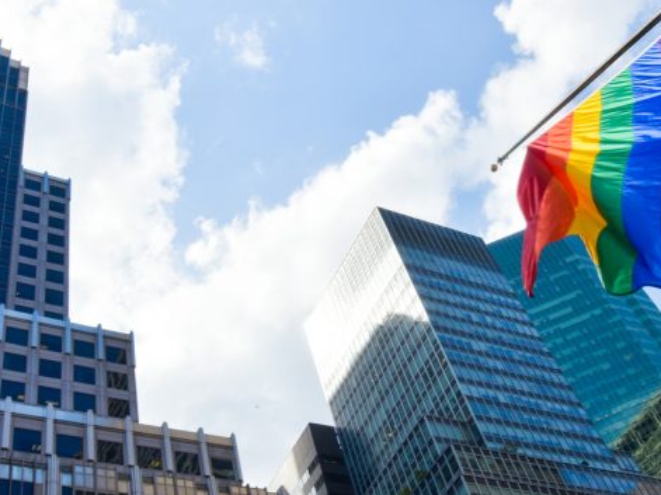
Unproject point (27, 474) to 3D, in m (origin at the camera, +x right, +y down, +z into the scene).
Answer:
(-24.94, 18.70, 64.10)

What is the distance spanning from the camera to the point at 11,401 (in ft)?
241

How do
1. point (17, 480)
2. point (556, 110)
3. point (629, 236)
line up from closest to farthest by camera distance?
point (556, 110) → point (629, 236) → point (17, 480)

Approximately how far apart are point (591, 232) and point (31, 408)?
2527 inches

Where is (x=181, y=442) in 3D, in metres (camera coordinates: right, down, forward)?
(-15.00, 19.66, 78.87)

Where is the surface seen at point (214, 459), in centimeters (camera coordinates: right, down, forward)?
(-1181, 2148, 7937)

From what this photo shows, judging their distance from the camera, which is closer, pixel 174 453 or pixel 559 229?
pixel 559 229

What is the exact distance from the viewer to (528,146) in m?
22.6

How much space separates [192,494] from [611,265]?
5890 cm

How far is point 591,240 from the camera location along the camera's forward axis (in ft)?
70.4

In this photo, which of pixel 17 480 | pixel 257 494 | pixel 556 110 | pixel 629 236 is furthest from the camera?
pixel 257 494

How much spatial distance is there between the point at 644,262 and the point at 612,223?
1.33 m

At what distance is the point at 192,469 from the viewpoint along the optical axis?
253 feet

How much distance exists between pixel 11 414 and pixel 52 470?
29.2ft

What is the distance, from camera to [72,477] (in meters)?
66.3

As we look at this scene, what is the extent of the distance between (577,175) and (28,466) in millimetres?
57745

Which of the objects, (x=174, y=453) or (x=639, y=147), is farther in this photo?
(x=174, y=453)

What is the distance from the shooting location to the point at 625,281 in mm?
20344

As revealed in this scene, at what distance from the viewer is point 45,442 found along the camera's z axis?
2762 inches

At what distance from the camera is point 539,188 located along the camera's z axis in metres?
22.3

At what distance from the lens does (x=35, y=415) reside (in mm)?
72320

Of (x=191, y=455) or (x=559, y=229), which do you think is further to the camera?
(x=191, y=455)

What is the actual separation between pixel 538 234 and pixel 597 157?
9.02 feet
